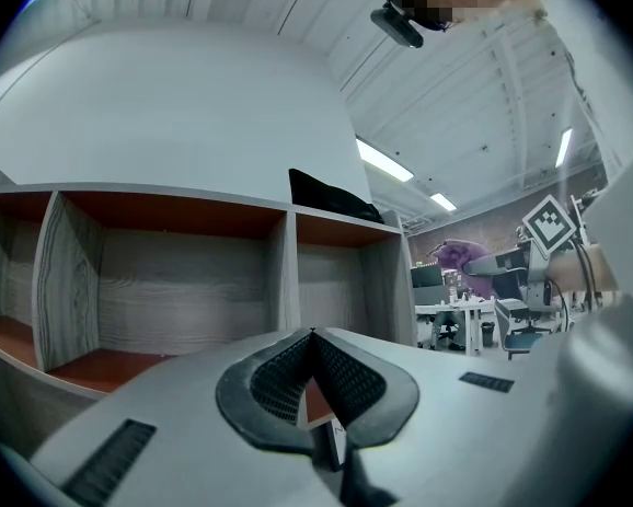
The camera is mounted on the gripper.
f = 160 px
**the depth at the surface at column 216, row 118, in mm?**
302

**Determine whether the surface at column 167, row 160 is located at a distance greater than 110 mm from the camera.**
yes

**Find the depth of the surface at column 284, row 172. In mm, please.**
373

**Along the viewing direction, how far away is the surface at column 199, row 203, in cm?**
15.8

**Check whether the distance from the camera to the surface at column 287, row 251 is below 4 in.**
no

